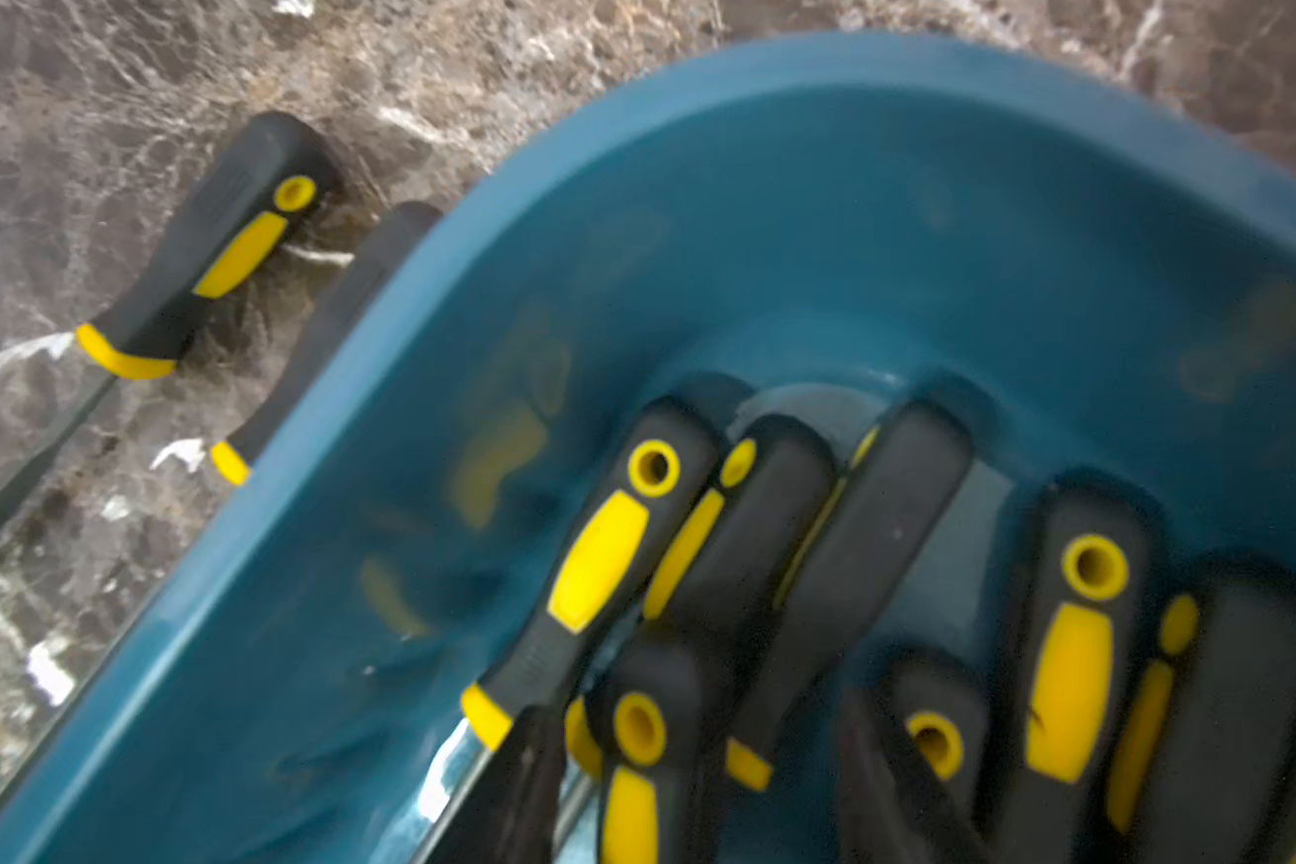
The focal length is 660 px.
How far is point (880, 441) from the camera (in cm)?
10.2
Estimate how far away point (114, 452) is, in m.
0.147
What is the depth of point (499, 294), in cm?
7.1
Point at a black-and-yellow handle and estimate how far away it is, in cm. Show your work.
Position in the image: (276, 170)
Endpoints: (102, 366), (313, 130)
Size in the image = sqrt((313 - 102)**2 + (366 - 130)**2) = 317 px
True size ~ 6.2 cm
Distance = focal length * true size / size in the image = 660 * 6.2 / 317 = 12.9 cm
